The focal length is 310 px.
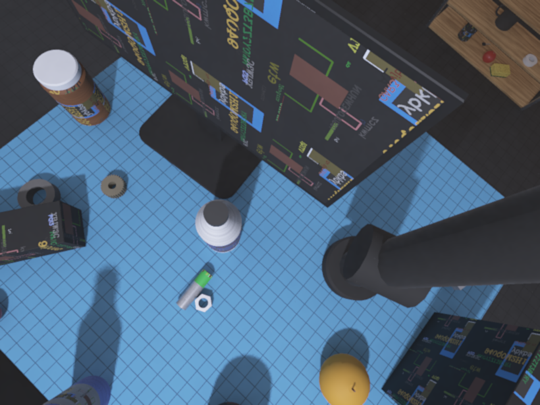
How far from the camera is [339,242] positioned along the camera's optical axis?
55.3 cm

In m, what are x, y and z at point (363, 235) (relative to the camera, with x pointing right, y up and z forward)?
(0.132, -0.047, 0.442)

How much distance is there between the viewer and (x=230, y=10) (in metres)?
0.270

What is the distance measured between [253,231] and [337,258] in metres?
0.157

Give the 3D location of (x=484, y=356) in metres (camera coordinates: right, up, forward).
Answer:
(0.281, -0.202, 0.411)

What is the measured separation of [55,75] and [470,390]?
717 mm

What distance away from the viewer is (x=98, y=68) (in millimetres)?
1591

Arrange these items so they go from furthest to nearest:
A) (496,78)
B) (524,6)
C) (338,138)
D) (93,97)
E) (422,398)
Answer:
(496,78) > (524,6) > (93,97) > (422,398) > (338,138)

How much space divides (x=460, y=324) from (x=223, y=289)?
1.266 feet

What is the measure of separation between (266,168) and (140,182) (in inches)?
9.21

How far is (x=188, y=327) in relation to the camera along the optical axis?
0.528m

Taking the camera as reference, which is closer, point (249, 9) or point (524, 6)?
point (249, 9)

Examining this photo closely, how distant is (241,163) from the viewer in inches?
23.41

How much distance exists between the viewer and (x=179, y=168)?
58.1cm

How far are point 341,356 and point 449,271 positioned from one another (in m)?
0.291

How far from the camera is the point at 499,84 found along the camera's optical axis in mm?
1810

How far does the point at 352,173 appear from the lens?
36.8cm

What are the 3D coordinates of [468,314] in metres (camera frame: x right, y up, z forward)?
(0.368, -0.207, 0.582)

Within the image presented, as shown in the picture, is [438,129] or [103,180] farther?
[438,129]

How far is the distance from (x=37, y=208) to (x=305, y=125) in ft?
1.398

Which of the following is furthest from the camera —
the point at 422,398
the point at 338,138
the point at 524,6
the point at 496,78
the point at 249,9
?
the point at 496,78

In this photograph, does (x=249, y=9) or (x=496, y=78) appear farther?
(x=496, y=78)

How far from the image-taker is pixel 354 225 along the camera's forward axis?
59.9cm
